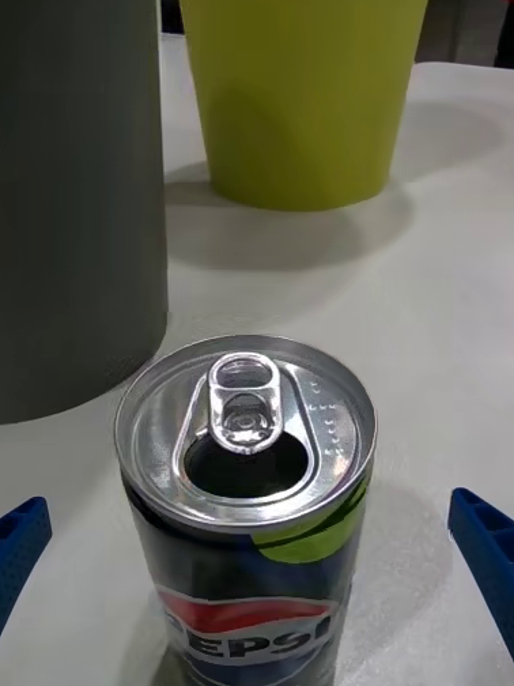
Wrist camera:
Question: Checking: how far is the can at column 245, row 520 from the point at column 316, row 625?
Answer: 0.05m

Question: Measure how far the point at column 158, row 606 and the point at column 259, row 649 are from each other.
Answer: 0.07m

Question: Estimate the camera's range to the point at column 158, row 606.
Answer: 0.18m

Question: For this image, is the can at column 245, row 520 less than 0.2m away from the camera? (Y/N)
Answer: Y

